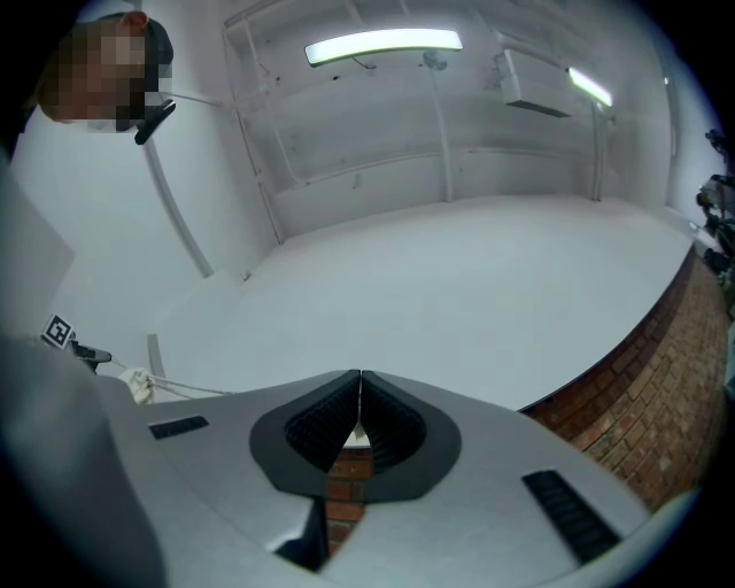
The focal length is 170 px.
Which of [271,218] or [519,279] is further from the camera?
[271,218]

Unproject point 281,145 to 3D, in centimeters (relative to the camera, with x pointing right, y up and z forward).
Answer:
(-76.8, 131.8, 123.3)

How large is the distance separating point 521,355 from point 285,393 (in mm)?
523

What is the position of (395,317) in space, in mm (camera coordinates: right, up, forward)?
(98, -95, 553)

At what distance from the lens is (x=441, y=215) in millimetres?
1192

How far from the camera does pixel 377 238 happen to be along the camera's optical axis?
109.7cm

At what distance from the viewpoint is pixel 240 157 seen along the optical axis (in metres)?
1.055

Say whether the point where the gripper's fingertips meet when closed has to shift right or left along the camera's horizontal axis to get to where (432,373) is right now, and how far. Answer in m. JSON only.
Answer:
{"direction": "right", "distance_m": 0.169}

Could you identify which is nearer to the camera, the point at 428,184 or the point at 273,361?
the point at 273,361

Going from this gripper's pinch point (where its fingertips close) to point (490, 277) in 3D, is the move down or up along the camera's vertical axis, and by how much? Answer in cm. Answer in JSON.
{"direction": "up", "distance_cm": 9.5}

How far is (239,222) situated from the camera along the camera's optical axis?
1.072 m

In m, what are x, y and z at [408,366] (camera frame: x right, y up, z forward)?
(0.108, -0.199, 0.410)

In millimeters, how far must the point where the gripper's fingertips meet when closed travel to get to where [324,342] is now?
465

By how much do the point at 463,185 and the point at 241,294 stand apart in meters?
2.011

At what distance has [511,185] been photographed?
131.7cm

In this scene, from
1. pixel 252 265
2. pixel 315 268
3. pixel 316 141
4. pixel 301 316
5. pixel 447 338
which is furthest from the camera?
pixel 316 141

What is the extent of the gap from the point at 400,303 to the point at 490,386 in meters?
0.370

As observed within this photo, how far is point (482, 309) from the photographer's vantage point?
482 millimetres

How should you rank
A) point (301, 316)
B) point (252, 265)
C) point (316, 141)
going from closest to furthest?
point (301, 316)
point (252, 265)
point (316, 141)

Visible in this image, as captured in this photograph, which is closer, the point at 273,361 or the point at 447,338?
the point at 447,338

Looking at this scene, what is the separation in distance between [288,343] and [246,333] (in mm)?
269

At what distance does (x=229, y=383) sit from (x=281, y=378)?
23.4 cm

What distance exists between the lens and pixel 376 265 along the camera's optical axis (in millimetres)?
833

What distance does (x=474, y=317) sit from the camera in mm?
469

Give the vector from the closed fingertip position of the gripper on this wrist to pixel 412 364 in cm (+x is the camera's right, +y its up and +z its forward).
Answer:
(12.8, -14.1, 30.5)

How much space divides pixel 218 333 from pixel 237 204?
95.1cm

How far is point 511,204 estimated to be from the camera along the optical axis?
1.142 m
